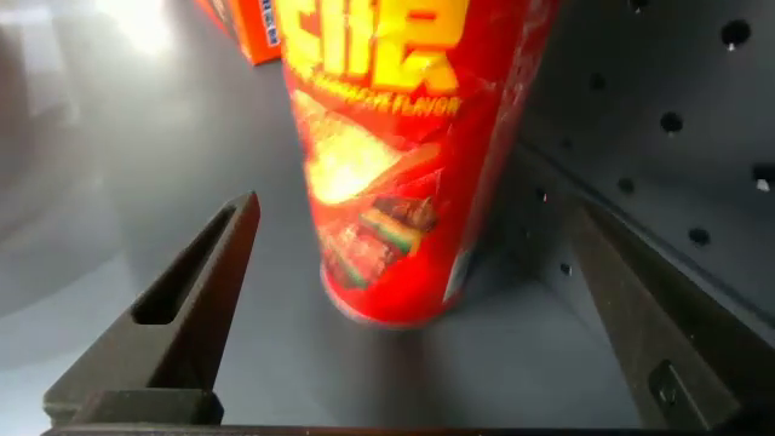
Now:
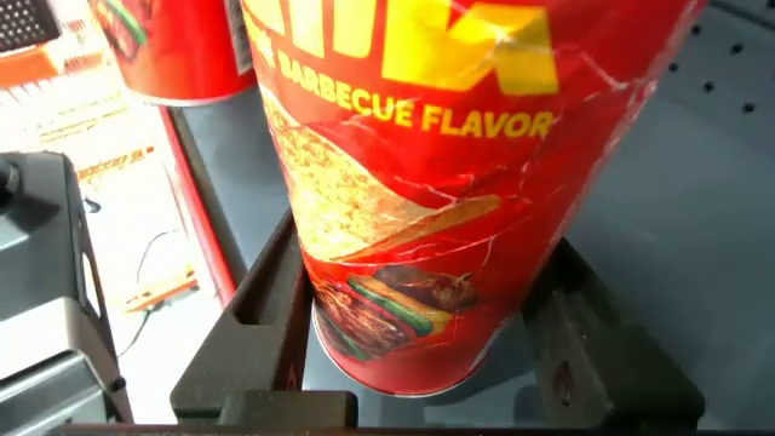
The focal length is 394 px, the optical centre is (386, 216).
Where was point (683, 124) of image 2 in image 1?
hidden
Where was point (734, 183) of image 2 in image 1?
[514, 327]
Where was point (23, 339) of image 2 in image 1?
out of view
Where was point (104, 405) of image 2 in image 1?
out of view
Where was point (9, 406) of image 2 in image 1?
out of view
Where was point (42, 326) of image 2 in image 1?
out of view
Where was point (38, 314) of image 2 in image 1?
out of view
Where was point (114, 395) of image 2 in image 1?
out of view
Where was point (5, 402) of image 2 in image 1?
out of view
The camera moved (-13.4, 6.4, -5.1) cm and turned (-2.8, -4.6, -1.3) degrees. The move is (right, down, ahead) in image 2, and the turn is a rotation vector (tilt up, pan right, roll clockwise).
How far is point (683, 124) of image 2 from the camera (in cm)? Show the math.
Same point in image 1: hidden, so can't triangulate
Depth by eye ~ 24.8 cm
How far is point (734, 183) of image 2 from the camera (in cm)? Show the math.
Same point in image 1: (514, 327)
Lens distortion: small
Corrected for the turn = (514, 327) rotated by (2.8, 4.6, 1.3) degrees = (546, 313)
Parallax in x = 546 - 734 = -188 px
Pixels from centre = 546 - 386 = 160 px
Depth = (focal length * move right - pixels from centre * move ahead) / parallax = (394 * (-13.4) - 160 * (-5.1)) / (-188) = (-5279.6 - (-816)) / (-188) = -4463.6 / (-188) = 23.7 cm
